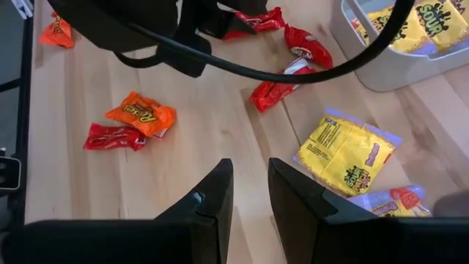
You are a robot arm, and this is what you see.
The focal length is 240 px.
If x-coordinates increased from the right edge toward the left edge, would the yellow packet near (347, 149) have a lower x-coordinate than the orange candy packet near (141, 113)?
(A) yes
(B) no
A
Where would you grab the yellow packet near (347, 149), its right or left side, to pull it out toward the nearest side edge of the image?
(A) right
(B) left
A
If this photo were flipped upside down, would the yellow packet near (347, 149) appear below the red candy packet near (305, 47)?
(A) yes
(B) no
B
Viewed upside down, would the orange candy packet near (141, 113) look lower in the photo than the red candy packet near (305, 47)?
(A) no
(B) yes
A
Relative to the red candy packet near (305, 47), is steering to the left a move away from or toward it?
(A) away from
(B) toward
A
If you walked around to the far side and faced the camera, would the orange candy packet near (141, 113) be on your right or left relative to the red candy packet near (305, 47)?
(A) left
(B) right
B
